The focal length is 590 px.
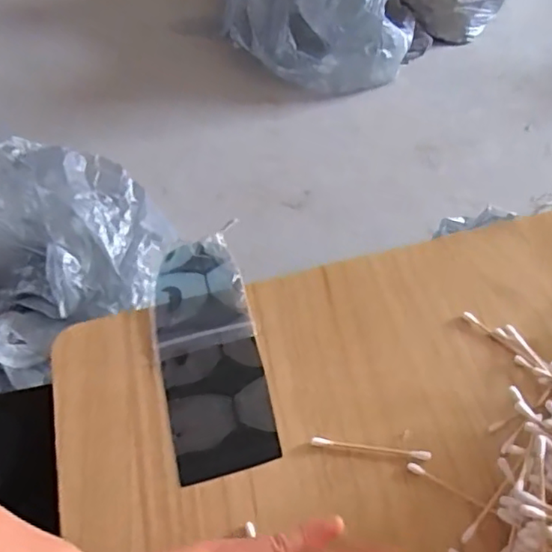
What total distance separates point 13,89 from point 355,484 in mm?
1439

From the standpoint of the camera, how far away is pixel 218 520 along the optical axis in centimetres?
34.5

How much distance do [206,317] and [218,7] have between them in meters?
1.249

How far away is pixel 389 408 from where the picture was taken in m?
0.375

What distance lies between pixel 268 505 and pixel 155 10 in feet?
4.826

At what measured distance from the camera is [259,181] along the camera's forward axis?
3.951 feet

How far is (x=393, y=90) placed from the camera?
1.326 metres

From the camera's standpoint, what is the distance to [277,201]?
1170 millimetres

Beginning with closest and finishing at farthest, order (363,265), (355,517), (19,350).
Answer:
(355,517)
(363,265)
(19,350)

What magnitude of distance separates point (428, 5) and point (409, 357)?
4.150ft

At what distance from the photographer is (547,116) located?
128.4cm

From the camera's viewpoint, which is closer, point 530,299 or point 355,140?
point 530,299

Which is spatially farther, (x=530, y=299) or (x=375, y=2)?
(x=375, y=2)

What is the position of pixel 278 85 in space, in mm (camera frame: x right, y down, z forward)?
(11, -438, 1363)

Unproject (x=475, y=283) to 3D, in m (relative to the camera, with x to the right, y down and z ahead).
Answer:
(0.147, 0.006, 0.420)

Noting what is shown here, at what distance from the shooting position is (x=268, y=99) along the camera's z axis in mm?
1366

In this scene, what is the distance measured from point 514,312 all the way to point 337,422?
0.150m

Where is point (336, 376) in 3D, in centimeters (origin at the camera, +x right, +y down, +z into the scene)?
(4.1, 6.6, 39.2)

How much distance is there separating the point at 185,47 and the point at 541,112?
0.863 m

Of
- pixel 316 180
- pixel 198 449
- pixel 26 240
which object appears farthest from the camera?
pixel 316 180

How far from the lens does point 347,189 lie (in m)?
1.193

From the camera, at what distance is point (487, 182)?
3.859ft

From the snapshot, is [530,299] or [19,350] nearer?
[530,299]
